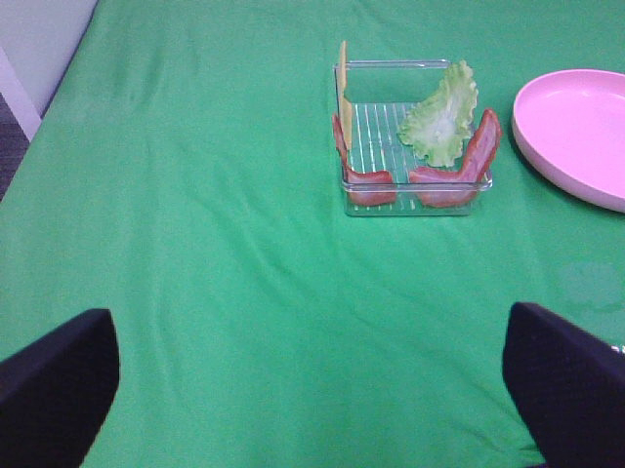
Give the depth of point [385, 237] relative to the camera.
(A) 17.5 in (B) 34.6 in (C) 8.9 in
(A) 17.5 in
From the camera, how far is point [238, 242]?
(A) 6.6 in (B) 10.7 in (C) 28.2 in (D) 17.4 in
(D) 17.4 in
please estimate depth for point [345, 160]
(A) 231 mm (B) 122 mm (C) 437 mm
(C) 437 mm
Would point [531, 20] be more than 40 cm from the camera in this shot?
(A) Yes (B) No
(A) Yes
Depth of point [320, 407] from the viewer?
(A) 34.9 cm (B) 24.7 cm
(A) 34.9 cm
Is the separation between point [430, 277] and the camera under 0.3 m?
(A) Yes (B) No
(B) No
